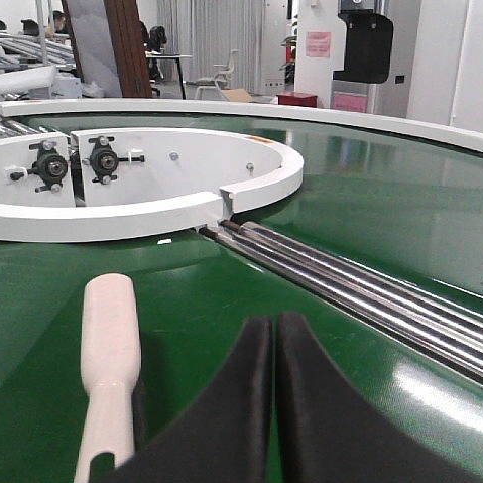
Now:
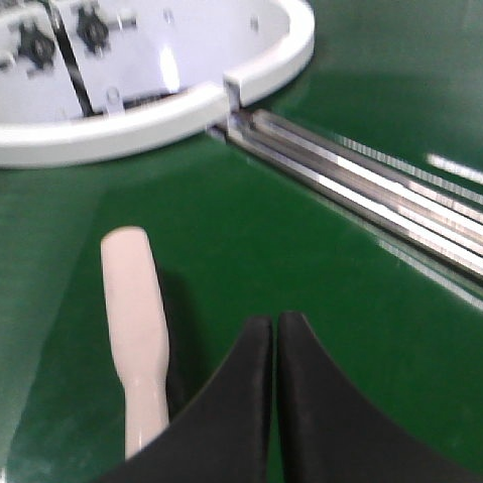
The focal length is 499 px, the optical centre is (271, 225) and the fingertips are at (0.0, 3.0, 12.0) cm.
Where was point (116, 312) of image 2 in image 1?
[91, 331]
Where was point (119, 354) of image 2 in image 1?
[89, 364]
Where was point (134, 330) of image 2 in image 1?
[108, 345]
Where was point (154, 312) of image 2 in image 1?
[130, 335]
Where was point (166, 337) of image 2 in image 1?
[139, 361]
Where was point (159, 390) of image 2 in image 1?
[126, 392]
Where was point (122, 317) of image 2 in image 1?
[97, 335]
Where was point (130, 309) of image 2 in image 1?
[106, 331]
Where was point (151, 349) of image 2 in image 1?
[124, 361]
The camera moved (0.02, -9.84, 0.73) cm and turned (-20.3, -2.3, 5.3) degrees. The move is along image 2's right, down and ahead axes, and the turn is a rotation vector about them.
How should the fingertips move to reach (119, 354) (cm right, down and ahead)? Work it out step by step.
Match in image 1: (89, 364)
Lens distortion: small
With the camera's turn undone = (89, 364) rotated by (20.3, 2.3, -5.3) degrees = (123, 198)
Shift in y = 198 - 354 = -156 px
Pixels from centre = 198 - 225 = -27 px
Depth = (focal length · move down - pixels from centre · move ahead) / shift = (499 · (-9.84) - (-27) · 0.73) / (-156) = (-4910.16 - (-19.71)) / (-156) = -4890.45 / (-156) = 31.3 cm
Right of the camera = (x - centre x) · depth / focal length = (119 - 271) · 31.3 / 499 = -9.5 cm
Down from the camera = (y - centre y) · depth / focal length = (354 - 225) · 31.3 / 499 = 8.1 cm
From the fingertips = (right, down, depth) - fingertips = (-9.5, 8.1, 31.3) - (0.0, 3.0, 12.0) = (-9.5, 5.1, 19.3) cm
If I closed now, would that point be between the fingertips? no
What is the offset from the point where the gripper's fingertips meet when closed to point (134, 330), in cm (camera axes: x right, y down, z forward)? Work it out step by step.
Match in image 1: (108, 345)
Lens distortion: small
With the camera's turn undone = (108, 345) rotated by (20.3, 2.3, -5.3) degrees = (137, 179)
Shift in y = 179 - 330 = -151 px
Pixels from centre = 179 - 225 = -46 px
Depth = (focal length · move down - pixels from centre · move ahead) / shift = (499 · (-9.84) - (-46) · 0.73) / (-151) = (-4910.16 - (-33.58)) / (-151) = -4876.58 / (-151) = 32.3 cm
Right of the camera = (x - centre x) · depth / focal length = (134 - 271) · 32.3 / 499 = -8.9 cm
Down from the camera = (y - centre y) · depth / focal length = (330 - 225) · 32.3 / 499 = 6.8 cm
From the fingertips = (right, down, depth) - fingertips = (-8.9, 6.8, 32.3) - (0.0, 3.0, 12.0) = (-8.9, 3.8, 20.3) cm
If I closed now, would that point be between the fingertips? no
